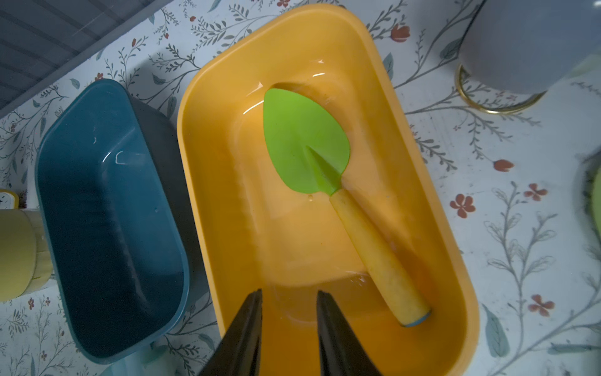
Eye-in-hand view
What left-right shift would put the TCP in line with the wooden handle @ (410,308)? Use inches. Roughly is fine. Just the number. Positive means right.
3
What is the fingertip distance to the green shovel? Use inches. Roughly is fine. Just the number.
5
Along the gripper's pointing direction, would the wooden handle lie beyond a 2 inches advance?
No
